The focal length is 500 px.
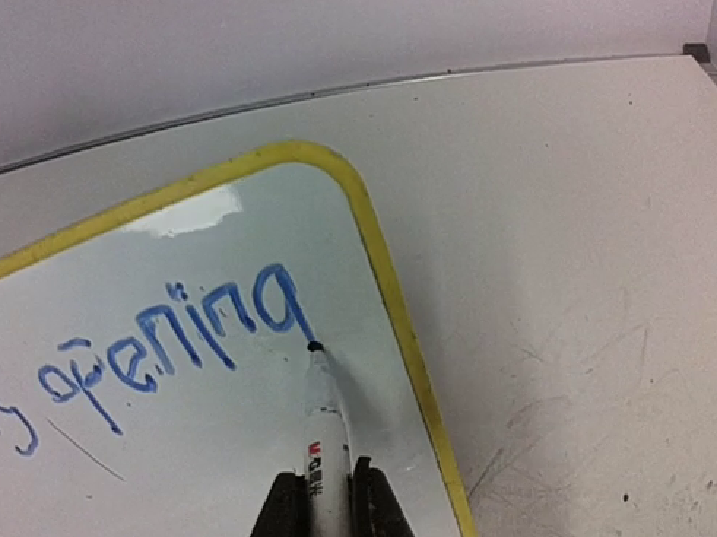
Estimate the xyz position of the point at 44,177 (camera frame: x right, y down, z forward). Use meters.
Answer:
(-0.408, -0.116, 0.561)

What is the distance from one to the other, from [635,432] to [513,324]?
0.101m

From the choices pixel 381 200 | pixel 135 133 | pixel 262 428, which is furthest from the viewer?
pixel 135 133

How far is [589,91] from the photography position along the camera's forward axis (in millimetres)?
422

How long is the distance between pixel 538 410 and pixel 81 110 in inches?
25.21

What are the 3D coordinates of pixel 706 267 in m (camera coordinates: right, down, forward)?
(0.237, 0.002, 0.289)

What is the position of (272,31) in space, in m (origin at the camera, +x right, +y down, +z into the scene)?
(-0.090, -0.254, 0.492)

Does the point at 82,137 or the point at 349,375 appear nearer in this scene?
the point at 349,375

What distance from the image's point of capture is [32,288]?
131 mm

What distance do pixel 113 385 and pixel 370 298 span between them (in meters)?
0.085

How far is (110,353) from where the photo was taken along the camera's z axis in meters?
0.139

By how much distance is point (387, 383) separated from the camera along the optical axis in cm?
14.7

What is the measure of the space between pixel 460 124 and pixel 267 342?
13.52 inches

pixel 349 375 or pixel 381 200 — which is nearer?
pixel 349 375

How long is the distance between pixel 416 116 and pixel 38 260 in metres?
0.378

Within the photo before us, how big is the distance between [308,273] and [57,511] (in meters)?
0.143

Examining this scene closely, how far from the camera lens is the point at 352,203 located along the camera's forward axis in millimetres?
130

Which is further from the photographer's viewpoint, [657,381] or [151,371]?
[657,381]

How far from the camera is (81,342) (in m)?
0.137

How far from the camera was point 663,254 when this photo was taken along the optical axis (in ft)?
0.998

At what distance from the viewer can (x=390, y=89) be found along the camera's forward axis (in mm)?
483

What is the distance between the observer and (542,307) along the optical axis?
0.305m

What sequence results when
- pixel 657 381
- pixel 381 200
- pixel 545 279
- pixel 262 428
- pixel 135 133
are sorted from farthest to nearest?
pixel 135 133
pixel 381 200
pixel 545 279
pixel 657 381
pixel 262 428
